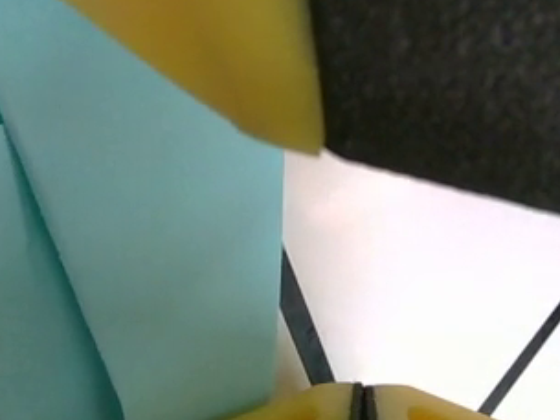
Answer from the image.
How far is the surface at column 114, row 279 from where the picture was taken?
about 7.9 centimeters

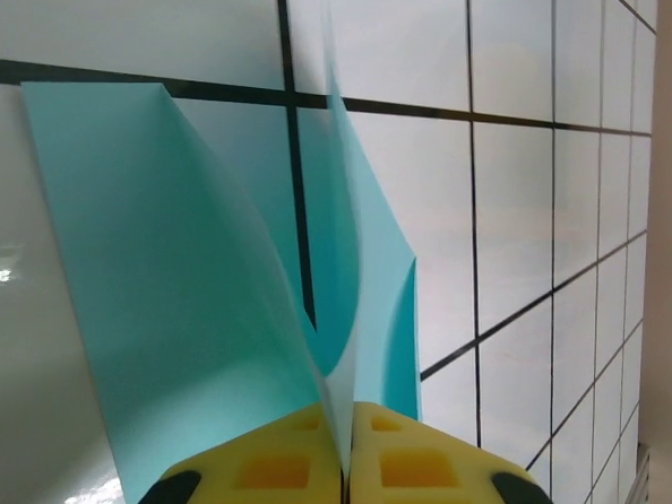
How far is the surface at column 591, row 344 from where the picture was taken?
about 34.7 centimeters

